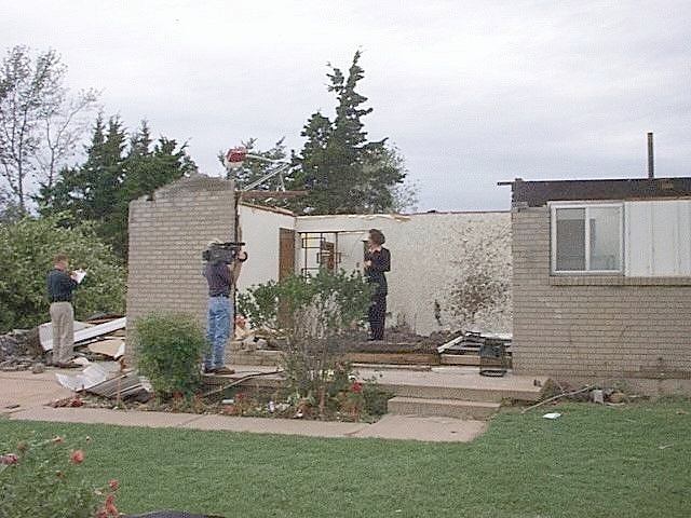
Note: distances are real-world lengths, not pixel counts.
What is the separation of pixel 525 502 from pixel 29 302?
14.4 metres

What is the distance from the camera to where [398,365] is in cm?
1211

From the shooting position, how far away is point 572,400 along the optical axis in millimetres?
10109

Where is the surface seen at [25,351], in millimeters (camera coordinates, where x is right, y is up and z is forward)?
(-5688, -1640, 15945)

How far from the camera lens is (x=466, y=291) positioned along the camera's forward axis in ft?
55.3

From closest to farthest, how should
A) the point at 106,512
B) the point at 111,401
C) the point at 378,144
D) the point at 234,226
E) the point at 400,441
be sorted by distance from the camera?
the point at 106,512, the point at 400,441, the point at 111,401, the point at 234,226, the point at 378,144

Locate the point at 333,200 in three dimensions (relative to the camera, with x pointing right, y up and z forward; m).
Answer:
(-0.47, 2.25, 34.25)

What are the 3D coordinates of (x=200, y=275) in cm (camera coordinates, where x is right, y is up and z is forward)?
(-207, -24, 1278)

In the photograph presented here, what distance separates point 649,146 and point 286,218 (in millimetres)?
6590

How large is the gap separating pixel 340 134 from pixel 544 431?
2764cm

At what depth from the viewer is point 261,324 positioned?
31.8 feet

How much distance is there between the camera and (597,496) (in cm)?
580

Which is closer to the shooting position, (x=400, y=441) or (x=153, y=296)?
(x=400, y=441)

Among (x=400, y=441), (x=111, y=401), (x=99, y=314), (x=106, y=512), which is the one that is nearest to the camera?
(x=106, y=512)

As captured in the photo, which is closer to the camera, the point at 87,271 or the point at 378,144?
the point at 87,271

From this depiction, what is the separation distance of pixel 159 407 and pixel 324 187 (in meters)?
25.0

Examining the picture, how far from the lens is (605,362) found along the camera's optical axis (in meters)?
10.6

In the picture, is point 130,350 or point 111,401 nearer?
point 111,401

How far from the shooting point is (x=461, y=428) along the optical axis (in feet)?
28.2

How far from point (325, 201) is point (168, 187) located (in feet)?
69.3

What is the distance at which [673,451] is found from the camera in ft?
23.3

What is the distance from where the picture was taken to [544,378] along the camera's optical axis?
34.7 feet

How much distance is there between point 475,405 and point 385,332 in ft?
21.3
